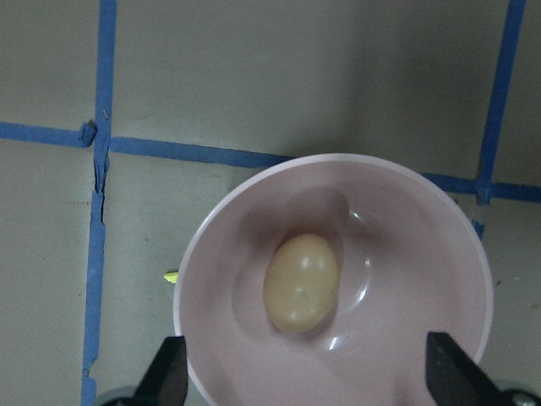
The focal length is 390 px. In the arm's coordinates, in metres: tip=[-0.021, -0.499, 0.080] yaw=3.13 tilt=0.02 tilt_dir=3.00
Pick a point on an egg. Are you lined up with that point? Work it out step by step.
Egg: pixel (301, 282)
Where the gripper would land: (295, 302)
Error right in the picture ≈ 0.004 m
Error up in the picture ≈ 0.010 m
Picture right, in the arm's axes = (cos(yaw), sin(yaw)) = (cos(3.13), sin(3.13)) = (-1.000, 0.012)
Picture up, in the arm's axes = (-sin(yaw), cos(yaw)) = (-0.012, -1.000)
Move = error right × picture right + error up × picture up = 0.004 × (-1.000, 0.012) + 0.010 × (-0.012, -1.000) = (-0.004, -0.010) m
Target = tip + move = (-0.021, -0.499) + (-0.004, -0.010) = (-0.025, -0.509) m
Length of the move = √((-0.004)² + (-0.010)²) = 0.011 m
Lined up (within 0.02 m)? 0.011 < 0.02, so yes
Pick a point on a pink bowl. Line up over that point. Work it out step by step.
Pink bowl: pixel (416, 272)
Where the gripper would land: (295, 302)
Error right in the picture ≈ 0.069 m
Error up in the picture ≈ 0.011 m
Picture right, in the arm's axes = (cos(yaw), sin(yaw)) = (cos(3.13), sin(3.13)) = (-1.000, 0.012)
Picture up, in the arm's axes = (-sin(yaw), cos(yaw)) = (-0.012, -1.000)
Move = error right × picture right + error up × picture up = 0.069 × (-1.000, 0.012) + 0.011 × (-0.012, -1.000) = (-0.069, -0.010) m
Target = tip + move = (-0.021, -0.499) + (-0.069, -0.010) = (-0.090, -0.509) m
Length of the move = √((-0.069)² + (-0.010)²) = 0.070 m
Lined up before the move (within 0.02 m)? 0.070 ≥ 0.02, so no
